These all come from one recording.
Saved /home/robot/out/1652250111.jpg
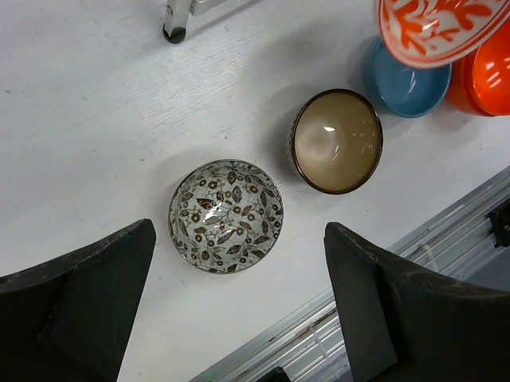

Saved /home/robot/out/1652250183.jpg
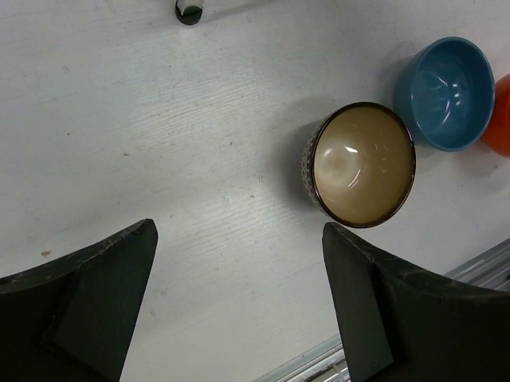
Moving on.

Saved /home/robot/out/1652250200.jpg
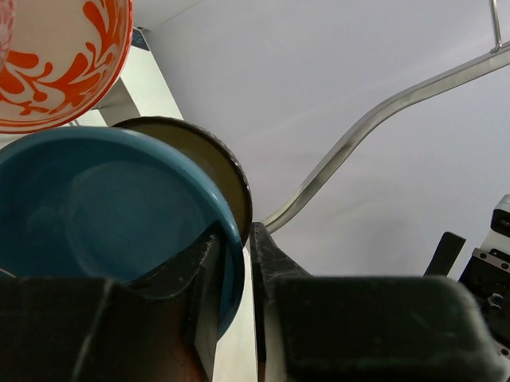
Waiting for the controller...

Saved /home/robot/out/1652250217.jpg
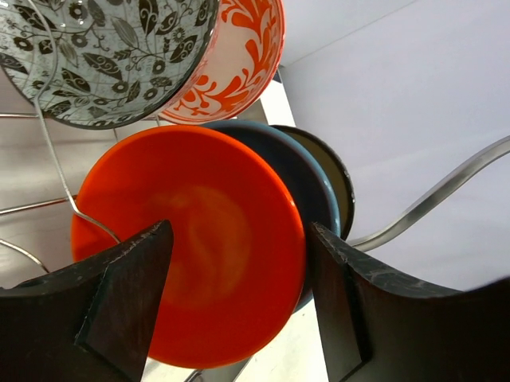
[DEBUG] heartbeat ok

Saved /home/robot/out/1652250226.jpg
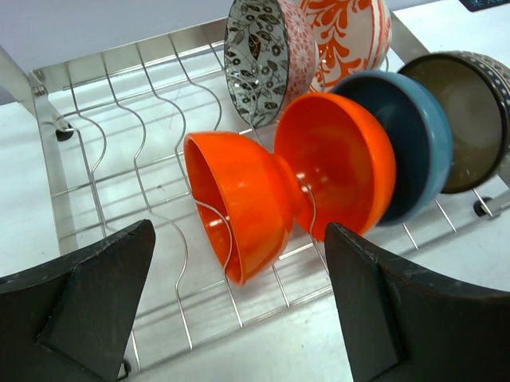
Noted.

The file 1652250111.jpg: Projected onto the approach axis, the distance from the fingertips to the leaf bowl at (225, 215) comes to 128 millimeters.
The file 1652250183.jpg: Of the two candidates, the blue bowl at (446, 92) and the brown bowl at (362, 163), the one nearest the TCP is the brown bowl.
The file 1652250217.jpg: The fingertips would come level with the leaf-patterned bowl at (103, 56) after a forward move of 95 millimeters.
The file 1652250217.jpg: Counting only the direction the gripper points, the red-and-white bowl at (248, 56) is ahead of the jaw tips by 146 millimeters.
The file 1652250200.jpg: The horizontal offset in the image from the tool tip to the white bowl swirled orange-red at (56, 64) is 106 millimeters to the left.
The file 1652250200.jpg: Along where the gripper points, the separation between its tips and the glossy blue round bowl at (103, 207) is 16 millimeters.
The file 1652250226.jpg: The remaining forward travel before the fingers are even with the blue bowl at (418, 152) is 63 millimeters.
